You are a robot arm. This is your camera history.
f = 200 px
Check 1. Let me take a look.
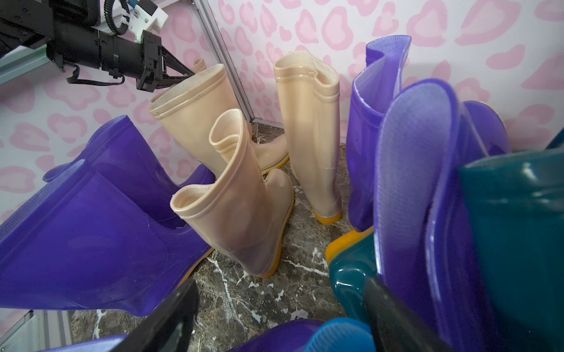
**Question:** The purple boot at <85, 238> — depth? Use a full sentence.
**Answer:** By my estimate, the purple boot at <85, 238> is 10.6 inches from the camera.

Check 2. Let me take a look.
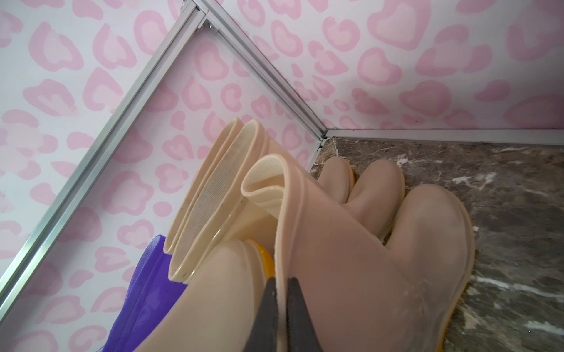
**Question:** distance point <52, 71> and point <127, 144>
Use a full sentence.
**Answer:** The direct distance between point <52, 71> and point <127, 144> works out to 5.5 inches.

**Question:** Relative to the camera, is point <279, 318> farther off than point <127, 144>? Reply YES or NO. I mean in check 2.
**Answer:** NO

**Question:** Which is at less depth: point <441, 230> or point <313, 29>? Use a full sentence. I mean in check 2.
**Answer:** Of point <441, 230> and point <313, 29>, the shallower in depth is point <441, 230>.

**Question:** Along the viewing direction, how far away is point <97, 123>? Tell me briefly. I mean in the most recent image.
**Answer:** The scene depth at point <97, 123> is 14.0 inches.

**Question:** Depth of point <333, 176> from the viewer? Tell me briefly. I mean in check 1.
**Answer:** The depth of point <333, 176> is 12.8 inches.

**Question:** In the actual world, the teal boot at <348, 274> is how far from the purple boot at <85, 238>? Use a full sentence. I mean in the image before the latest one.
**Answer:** The 3D distance between the teal boot at <348, 274> and the purple boot at <85, 238> comes to 14.5 inches.

